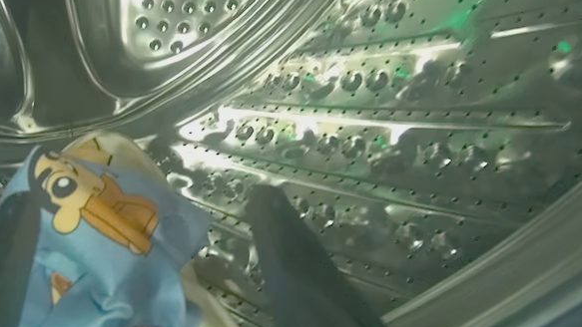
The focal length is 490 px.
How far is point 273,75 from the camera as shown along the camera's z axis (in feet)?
1.18

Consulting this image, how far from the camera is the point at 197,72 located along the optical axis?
0.36m

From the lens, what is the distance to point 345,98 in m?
0.32

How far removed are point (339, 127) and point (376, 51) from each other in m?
0.06

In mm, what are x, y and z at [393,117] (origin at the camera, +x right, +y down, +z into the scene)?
(55, -26, 298)

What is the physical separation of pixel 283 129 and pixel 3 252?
0.861 ft

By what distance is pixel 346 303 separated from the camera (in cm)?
7.8

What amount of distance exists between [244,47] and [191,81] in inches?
1.80

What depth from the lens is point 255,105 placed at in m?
0.35

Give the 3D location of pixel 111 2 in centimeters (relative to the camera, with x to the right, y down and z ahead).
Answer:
(-11.7, -10.8, 30.8)

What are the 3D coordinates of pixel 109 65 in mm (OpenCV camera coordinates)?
(-127, -70, 331)

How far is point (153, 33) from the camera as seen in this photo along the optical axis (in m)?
0.34

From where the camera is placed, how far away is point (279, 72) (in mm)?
357

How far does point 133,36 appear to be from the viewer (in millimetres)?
331

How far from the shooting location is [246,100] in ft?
1.17
